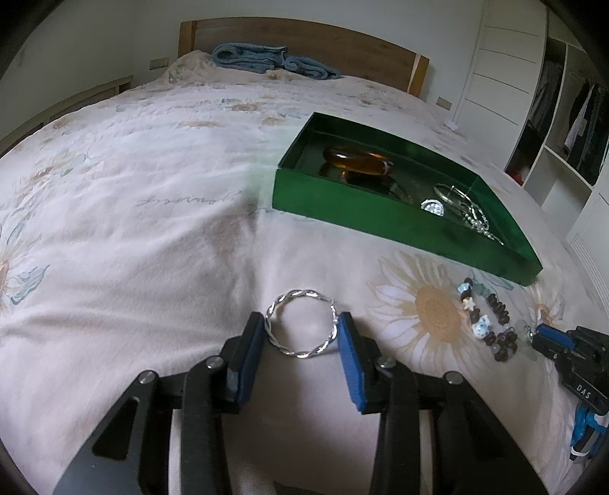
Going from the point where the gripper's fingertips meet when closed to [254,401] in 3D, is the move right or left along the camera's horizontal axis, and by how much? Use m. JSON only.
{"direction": "left", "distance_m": 0.020}

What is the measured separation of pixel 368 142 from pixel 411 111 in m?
1.05

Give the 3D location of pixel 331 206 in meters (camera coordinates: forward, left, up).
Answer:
(0.163, -0.021, 0.035)

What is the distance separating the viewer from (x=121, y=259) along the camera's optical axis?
0.11 metres

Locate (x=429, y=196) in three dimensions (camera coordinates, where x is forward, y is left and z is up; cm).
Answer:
(24.5, -15.3, 7.2)

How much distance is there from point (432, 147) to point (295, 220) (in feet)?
1.58

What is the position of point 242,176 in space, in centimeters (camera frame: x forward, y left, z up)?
(19.1, 5.1, 6.9)

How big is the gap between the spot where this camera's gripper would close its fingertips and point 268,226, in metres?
0.06

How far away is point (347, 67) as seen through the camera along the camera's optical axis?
4.031 feet

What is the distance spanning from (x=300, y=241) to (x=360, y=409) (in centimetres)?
10.9

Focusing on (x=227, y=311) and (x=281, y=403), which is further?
(x=227, y=311)

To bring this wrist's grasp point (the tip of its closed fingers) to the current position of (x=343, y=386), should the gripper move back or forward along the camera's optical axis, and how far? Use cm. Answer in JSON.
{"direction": "back", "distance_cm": 3.7}

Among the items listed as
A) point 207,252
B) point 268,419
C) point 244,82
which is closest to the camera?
point 268,419

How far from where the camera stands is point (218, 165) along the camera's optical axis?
0.661 ft

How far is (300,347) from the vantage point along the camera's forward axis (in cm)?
10.4

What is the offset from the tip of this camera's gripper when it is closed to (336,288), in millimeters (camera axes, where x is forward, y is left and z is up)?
(0, -20, 16)

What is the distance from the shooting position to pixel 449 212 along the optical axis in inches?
9.05

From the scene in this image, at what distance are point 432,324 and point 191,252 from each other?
152 mm

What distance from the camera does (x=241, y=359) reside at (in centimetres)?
7.8

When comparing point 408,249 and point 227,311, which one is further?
point 408,249

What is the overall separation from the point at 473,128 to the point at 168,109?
2150mm

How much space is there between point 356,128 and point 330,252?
0.822ft

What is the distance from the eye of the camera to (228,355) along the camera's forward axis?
0.271 feet

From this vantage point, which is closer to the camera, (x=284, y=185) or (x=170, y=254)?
(x=170, y=254)

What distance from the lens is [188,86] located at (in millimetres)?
736

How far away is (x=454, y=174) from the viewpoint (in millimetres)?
314

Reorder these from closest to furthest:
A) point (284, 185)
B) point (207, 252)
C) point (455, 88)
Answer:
1. point (207, 252)
2. point (284, 185)
3. point (455, 88)
